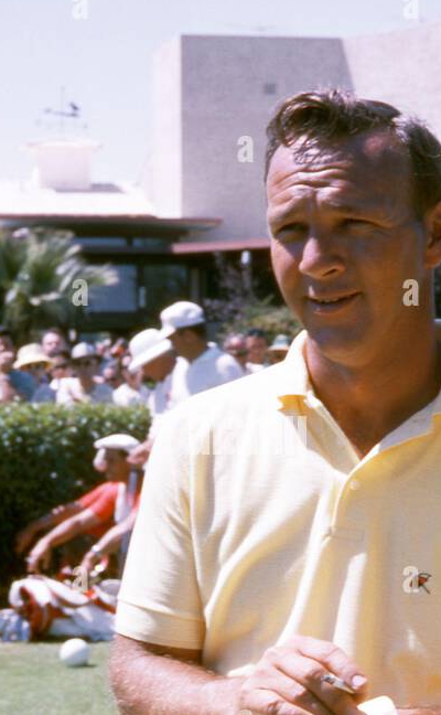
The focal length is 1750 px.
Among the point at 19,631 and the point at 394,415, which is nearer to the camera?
the point at 394,415

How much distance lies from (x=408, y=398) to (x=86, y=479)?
1201cm

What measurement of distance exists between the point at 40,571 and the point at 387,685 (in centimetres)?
1015

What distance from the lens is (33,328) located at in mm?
37969

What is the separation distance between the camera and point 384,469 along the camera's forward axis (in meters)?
2.41

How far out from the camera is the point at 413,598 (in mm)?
2369

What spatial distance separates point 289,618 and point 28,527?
1115cm

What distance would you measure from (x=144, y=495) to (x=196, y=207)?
161 ft

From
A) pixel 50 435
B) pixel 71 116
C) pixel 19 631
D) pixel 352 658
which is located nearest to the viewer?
pixel 352 658

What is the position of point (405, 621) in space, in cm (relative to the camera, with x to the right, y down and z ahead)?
(25, 36, 237)

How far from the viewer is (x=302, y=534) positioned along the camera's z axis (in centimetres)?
242

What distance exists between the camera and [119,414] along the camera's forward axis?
14543 millimetres

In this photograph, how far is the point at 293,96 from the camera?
8.18 ft

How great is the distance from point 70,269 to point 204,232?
1027cm

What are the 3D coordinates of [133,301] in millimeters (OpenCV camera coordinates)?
(-2209, -1414, 44865)

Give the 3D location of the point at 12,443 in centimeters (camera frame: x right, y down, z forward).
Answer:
(-163, 67, 1367)

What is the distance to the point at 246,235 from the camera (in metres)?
50.3

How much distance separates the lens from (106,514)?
12301mm

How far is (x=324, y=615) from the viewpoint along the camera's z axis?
2.39 meters

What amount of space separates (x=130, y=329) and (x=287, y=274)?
4168cm

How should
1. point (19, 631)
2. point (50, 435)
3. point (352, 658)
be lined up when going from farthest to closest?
point (50, 435), point (19, 631), point (352, 658)

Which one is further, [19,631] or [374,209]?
[19,631]
